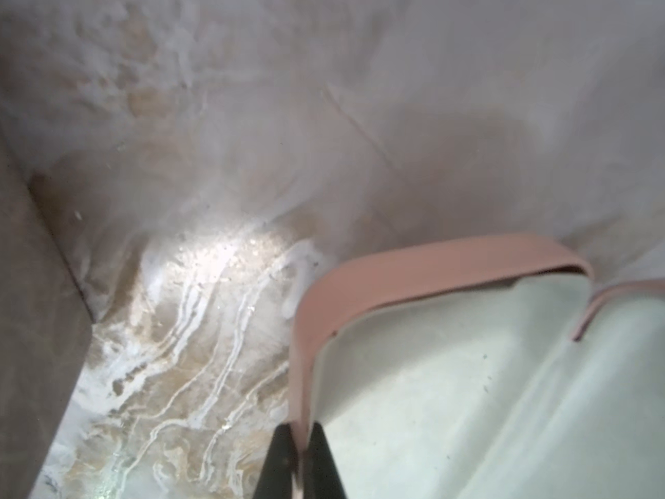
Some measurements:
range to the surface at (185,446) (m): 0.157
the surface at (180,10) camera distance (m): 0.079
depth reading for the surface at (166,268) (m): 0.111
